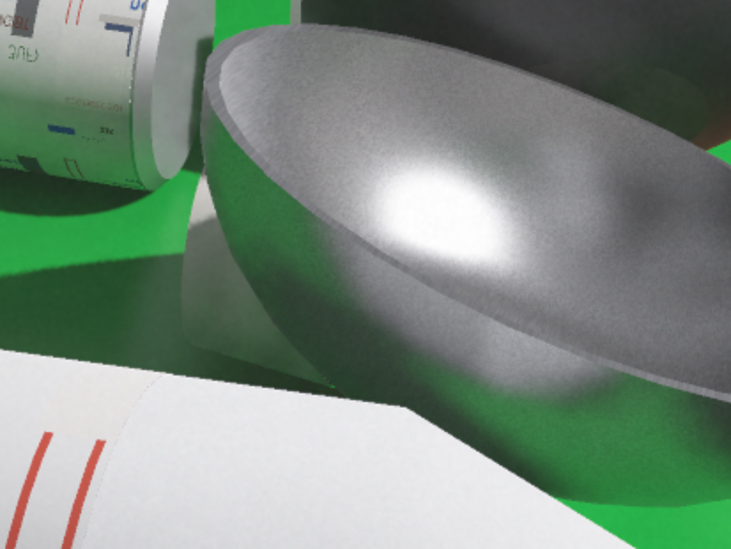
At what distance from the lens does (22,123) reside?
0.593 meters

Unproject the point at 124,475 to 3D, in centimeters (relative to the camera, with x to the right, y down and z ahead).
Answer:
(-3.3, 2.7, 29.4)

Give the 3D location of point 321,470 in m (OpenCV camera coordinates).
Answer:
(-0.006, 0.027, 0.294)

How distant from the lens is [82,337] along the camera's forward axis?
0.551m

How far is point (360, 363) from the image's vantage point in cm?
36.6

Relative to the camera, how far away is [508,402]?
0.353 metres

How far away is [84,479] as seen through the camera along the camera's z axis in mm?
293

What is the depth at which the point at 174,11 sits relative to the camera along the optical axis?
59.4 cm

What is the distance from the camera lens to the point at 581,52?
480 mm

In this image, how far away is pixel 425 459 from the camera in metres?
0.301

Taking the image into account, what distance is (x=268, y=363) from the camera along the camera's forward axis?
512mm

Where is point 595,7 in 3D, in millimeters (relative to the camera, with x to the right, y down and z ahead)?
(50, -58, 471)
